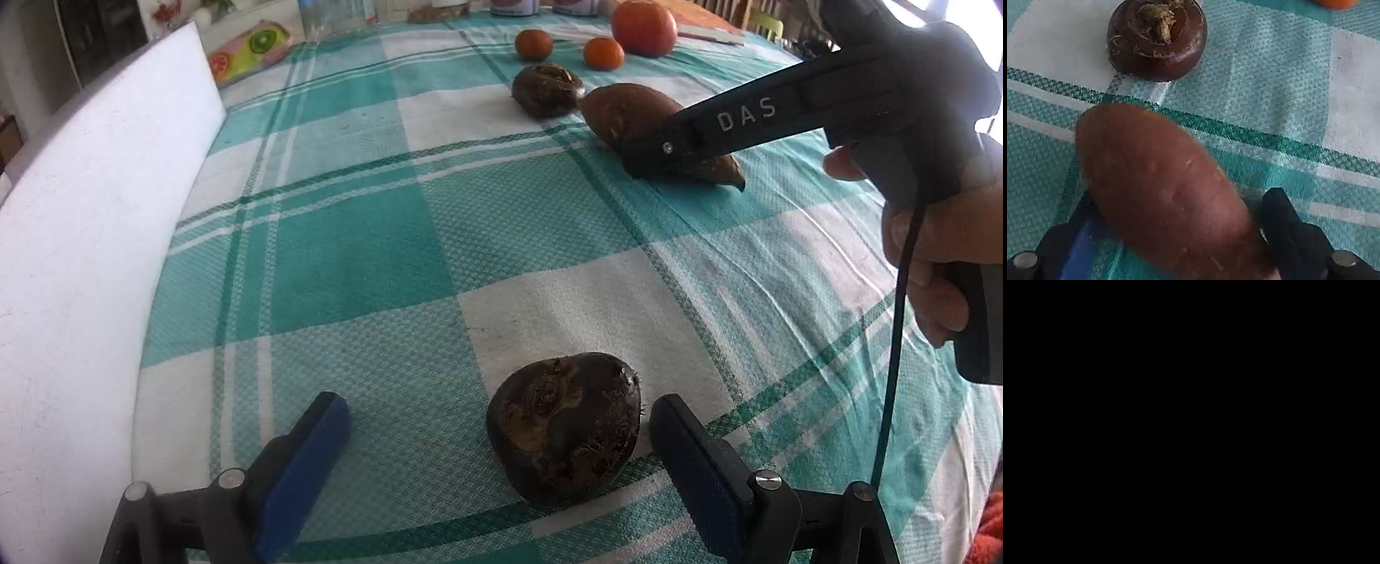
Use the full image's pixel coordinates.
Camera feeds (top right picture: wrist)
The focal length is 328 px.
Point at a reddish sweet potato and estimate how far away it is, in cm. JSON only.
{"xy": [1172, 208], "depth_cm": 8.9}
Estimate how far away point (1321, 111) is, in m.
0.138
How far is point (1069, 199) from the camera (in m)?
0.125
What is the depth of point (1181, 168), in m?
0.094
